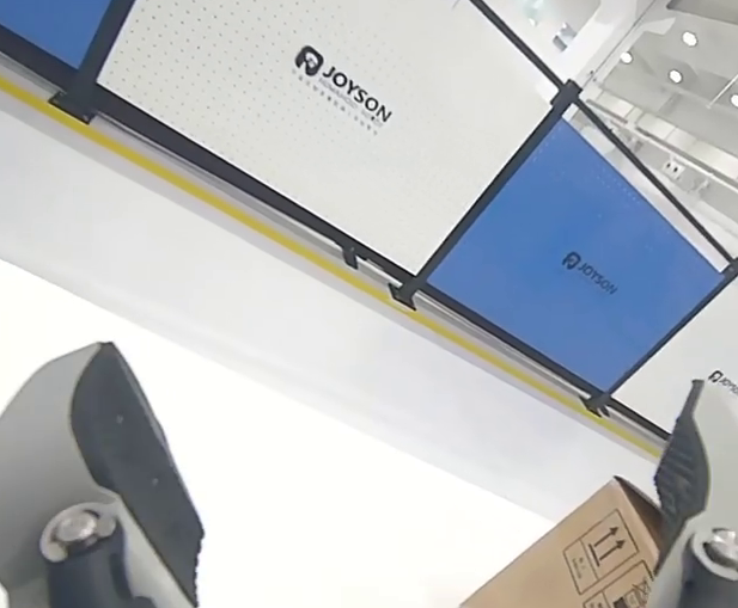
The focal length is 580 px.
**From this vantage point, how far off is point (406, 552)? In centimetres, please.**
42.7

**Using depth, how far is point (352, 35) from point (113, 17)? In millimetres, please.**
791

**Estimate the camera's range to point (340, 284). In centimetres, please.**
243.4

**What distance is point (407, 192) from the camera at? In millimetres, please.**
2468

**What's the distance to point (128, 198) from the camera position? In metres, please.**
1.892

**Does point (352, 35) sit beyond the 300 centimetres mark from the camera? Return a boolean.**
False

